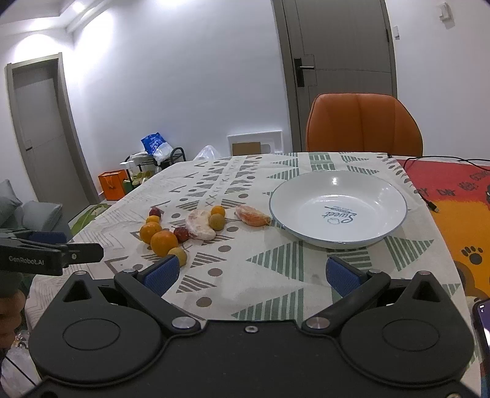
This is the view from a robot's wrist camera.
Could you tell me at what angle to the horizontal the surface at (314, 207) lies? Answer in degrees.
~3°

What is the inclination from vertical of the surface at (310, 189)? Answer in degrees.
~47°

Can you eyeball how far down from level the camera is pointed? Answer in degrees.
~28°

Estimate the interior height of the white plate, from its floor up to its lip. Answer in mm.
~33 mm

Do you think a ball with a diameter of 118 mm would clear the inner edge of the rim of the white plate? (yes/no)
yes

